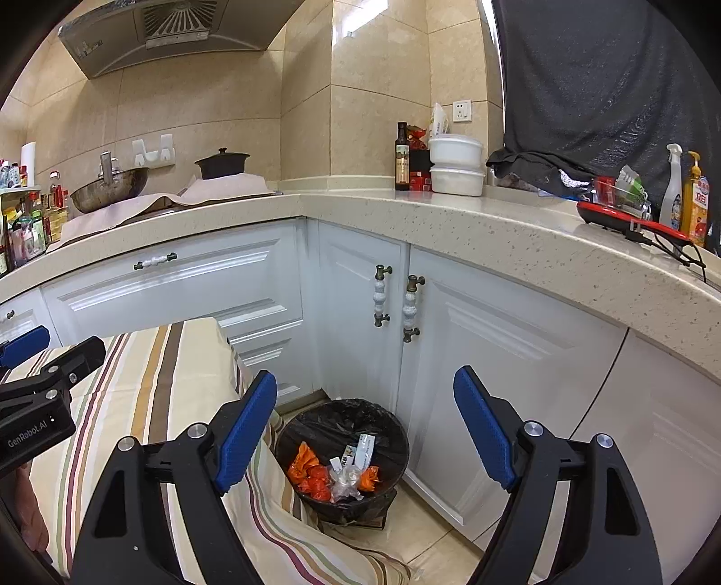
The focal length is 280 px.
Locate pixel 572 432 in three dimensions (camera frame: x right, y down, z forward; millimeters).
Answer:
(262, 165, 246)

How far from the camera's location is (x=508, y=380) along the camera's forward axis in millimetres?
327

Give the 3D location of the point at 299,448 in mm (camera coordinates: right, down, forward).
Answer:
(-128, 291, 483)

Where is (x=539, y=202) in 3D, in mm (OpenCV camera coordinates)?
(515, -295, 659)

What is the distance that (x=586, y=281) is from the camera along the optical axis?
19.3 cm

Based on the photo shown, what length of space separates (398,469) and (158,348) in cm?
50.7

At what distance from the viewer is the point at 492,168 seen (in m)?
0.78

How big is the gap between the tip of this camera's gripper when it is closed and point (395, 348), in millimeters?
411

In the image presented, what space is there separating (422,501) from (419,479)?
0.536 feet

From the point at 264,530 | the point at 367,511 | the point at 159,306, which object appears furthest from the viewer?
the point at 159,306

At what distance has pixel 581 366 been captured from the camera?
0.765 ft

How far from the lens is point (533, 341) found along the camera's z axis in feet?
0.94

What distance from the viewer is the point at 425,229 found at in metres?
0.36

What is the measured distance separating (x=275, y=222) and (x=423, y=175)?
51.3cm

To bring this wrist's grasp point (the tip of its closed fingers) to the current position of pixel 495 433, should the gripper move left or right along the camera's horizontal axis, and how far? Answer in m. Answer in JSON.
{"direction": "right", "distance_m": 0.042}

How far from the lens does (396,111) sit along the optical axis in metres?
0.82

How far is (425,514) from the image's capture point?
2.008 ft

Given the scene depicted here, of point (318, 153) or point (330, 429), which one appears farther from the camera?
point (318, 153)

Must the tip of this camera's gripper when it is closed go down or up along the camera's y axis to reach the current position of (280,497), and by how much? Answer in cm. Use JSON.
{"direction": "down", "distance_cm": 26.8}

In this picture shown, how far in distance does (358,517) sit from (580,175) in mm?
1012

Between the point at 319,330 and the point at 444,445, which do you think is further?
the point at 319,330

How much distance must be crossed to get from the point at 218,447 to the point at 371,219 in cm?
42.9

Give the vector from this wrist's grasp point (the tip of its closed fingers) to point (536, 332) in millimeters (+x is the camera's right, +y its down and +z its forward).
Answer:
(203, -1, 152)

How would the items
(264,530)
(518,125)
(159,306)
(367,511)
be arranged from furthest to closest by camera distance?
(518,125) > (159,306) > (367,511) > (264,530)

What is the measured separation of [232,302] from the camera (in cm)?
69.2

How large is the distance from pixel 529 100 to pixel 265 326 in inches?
46.36
